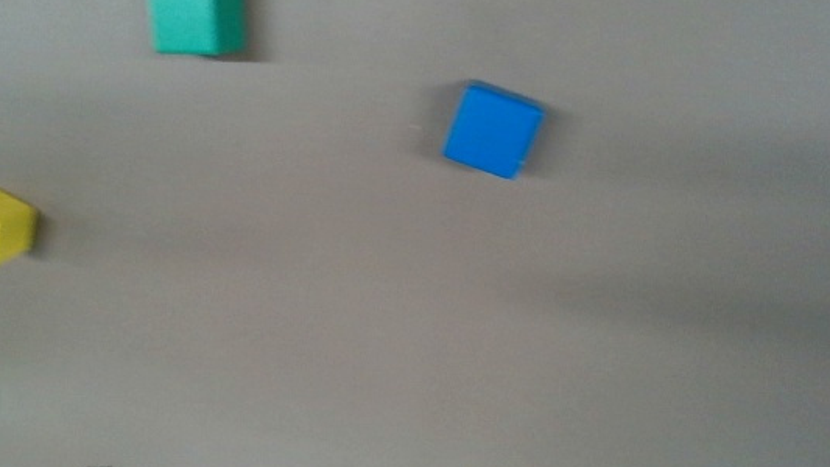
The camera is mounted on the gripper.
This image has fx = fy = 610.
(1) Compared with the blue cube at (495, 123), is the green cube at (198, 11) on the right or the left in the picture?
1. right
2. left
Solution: 2
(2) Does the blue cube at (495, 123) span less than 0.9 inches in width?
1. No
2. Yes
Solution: 1
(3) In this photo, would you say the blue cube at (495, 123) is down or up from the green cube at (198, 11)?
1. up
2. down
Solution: 2
